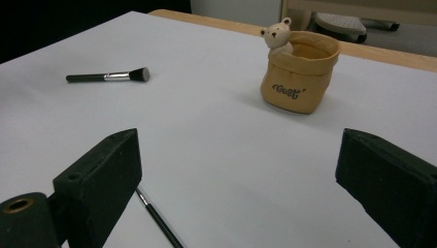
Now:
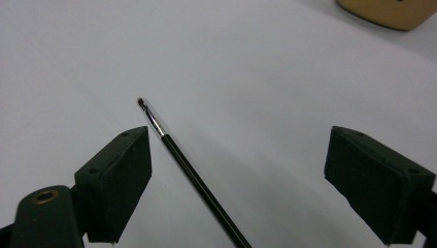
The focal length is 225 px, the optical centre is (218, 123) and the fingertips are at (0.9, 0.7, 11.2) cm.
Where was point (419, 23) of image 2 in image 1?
[315, 107]
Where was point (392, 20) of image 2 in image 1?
[299, 107]
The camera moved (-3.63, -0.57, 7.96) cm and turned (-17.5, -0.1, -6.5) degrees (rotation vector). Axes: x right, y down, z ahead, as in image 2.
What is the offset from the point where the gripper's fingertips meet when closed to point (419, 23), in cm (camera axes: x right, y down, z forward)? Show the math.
Match in image 1: (315, 107)
Lens distortion: small
Without the rotation = (315, 107) rotated by (17.5, 0.1, 6.5) degrees = (327, 47)
Disparity in x = 327 - 419 = -92 px
Pixels from centre = 327 - 218 = 109 px
Depth = (focal length * move right - pixels from centre * move ahead) / disparity = (225 * (-3.63) - 109 * 7.96) / (-92) = (-816.75 - 867.64) / (-92) = -1684.39 / (-92) = 18.3 cm
Right of the camera ~ 16.6 cm
Down from the camera ~ -8.2 cm
Offset = (right, down, depth) - fingertips = (16.6, -8.2, 18.3) - (0.9, 0.7, 11.2) = (15.7, -8.9, 7.1) cm
Would closing now pinch that exact spot? no
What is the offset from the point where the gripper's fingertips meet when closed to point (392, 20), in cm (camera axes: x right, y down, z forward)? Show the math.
Match in image 1: (299, 107)
Lens distortion: small
Without the rotation = (299, 107) rotated by (17.5, 0.1, 6.5) degrees = (310, 45)
Disparity in x = 310 - 392 = -82 px
Pixels from centre = 310 - 218 = 92 px
Depth = (focal length * move right - pixels from centre * move ahead) / disparity = (225 * (-3.63) - 92 * 7.96) / (-82) = (-816.75 - 732.32) / (-82) = -1549.07 / (-82) = 18.9 cm
Right of the camera ~ 14.8 cm
Down from the camera ~ -8.8 cm
Offset = (right, down, depth) - fingertips = (14.8, -8.8, 18.9) - (0.9, 0.7, 11.2) = (13.9, -9.5, 7.7) cm
Would closing now pinch that exact spot? no
